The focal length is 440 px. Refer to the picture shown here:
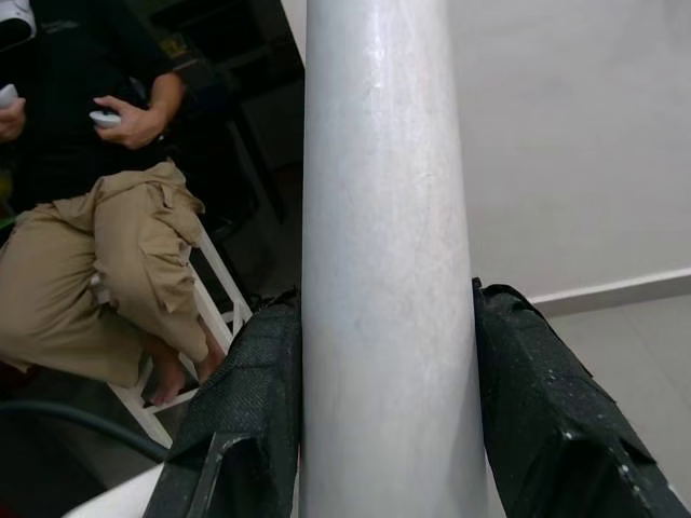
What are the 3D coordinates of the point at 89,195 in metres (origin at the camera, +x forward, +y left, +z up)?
(1.042, 0.614, 0.134)

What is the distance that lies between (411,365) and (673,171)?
3.400ft

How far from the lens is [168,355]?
48.28 inches

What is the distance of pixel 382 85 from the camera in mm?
80

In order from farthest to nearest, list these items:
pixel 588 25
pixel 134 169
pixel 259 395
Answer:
pixel 134 169, pixel 588 25, pixel 259 395

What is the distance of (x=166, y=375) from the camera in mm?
1250

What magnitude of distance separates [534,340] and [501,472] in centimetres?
2.2

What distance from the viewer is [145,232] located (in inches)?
36.95

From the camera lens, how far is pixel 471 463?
0.07 m

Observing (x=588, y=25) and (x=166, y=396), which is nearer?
(x=588, y=25)

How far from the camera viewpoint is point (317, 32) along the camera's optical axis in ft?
0.29

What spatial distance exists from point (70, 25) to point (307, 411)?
50.46 inches

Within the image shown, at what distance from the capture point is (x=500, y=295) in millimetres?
84

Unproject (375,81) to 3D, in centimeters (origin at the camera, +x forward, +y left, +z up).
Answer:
(8.0, -0.5, 3.1)

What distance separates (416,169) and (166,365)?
1313 millimetres

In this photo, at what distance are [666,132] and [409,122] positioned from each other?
1.00 m

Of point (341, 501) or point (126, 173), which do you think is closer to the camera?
point (341, 501)

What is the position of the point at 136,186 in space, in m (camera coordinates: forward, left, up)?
(1.037, 0.498, 0.157)

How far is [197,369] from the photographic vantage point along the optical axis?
122.2 cm

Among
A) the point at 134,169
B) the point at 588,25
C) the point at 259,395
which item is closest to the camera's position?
the point at 259,395

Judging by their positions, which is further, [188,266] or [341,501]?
[188,266]

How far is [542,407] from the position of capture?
2.40 inches

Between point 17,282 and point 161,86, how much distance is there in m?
0.58
